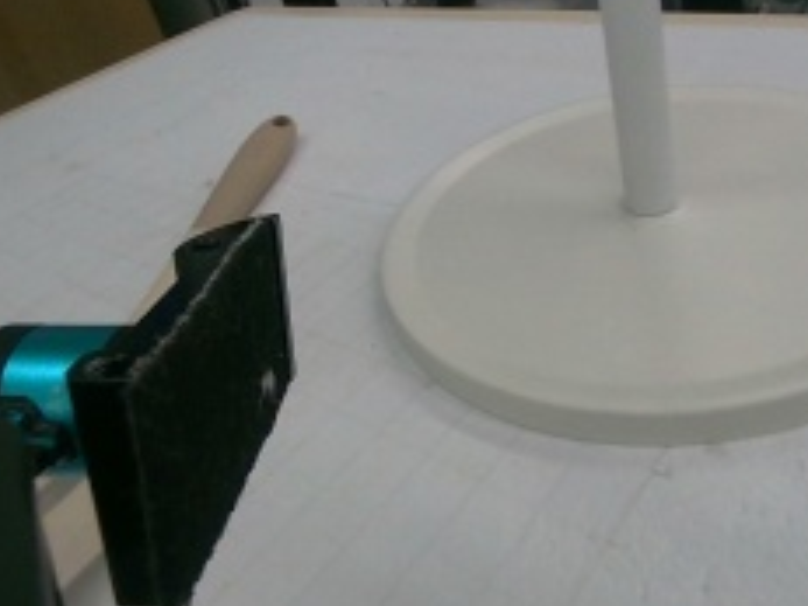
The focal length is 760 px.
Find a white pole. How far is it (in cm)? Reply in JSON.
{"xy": [648, 162], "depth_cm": 26.3}
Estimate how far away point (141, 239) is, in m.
0.37
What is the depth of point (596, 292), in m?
0.24
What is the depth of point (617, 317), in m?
0.23
